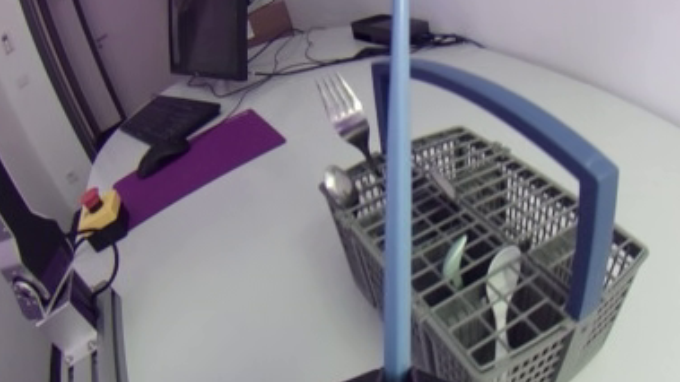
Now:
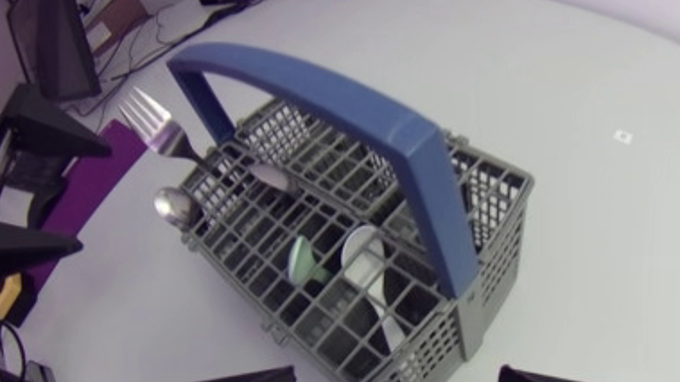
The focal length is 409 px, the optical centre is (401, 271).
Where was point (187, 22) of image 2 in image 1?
[338, 48]
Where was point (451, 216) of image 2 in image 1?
[603, 244]
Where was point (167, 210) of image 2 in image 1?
[331, 185]
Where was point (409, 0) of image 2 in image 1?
[550, 91]
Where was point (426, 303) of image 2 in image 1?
[548, 322]
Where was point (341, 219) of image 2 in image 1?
[492, 239]
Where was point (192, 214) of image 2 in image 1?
[351, 198]
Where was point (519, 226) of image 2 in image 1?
[625, 291]
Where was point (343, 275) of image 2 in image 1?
[487, 280]
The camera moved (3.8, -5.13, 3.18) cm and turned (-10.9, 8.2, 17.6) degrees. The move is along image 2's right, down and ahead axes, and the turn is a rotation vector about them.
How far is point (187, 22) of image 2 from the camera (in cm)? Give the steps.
Match in image 1: (338, 48)
Lens distortion: too large to triangulate
Depth by eye ~ 82.1 cm
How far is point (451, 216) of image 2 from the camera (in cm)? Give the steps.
Match in image 1: (603, 244)
Lens distortion: too large to triangulate
Depth by eye ~ 14.5 cm
